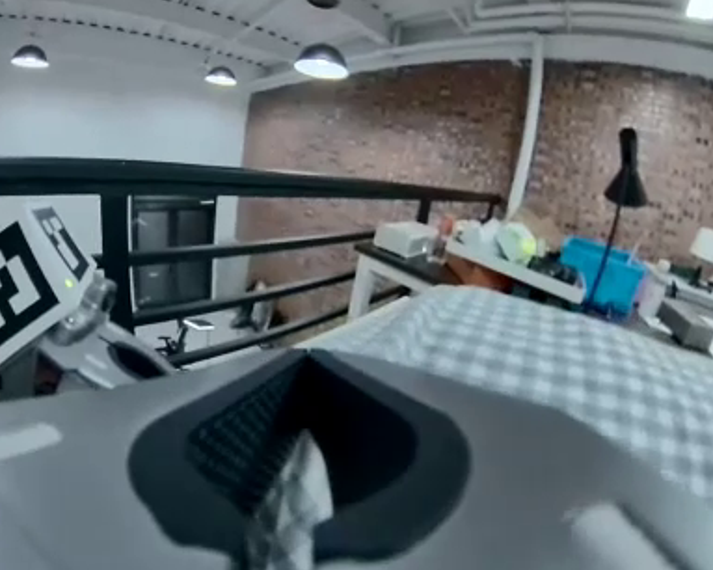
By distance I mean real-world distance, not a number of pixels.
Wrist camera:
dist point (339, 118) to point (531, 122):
270 cm
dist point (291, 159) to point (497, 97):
358 cm
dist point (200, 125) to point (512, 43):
567 cm
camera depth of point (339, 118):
374 cm
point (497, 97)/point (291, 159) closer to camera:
point (497, 97)
